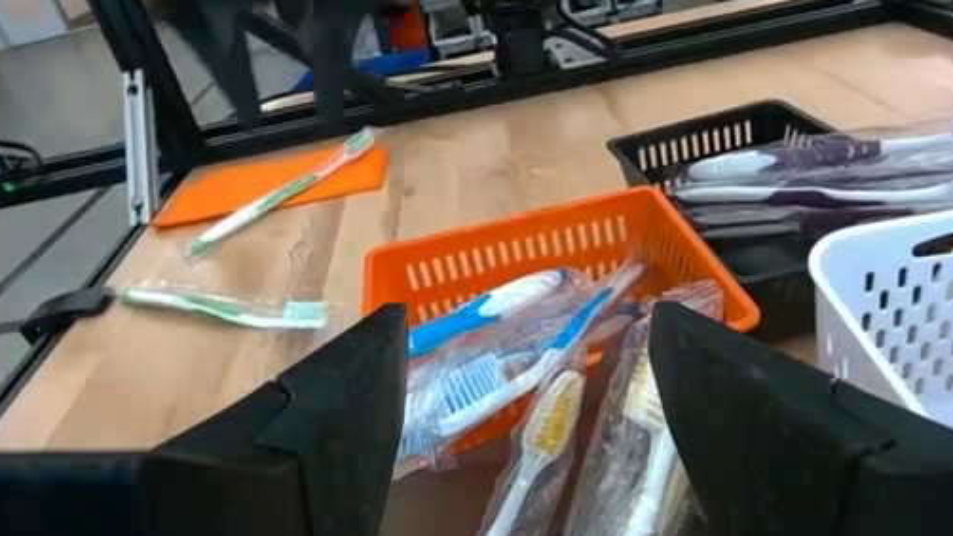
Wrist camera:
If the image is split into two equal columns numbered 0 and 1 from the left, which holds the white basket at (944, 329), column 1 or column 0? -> Column 1
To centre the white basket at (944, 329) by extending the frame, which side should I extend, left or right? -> Right
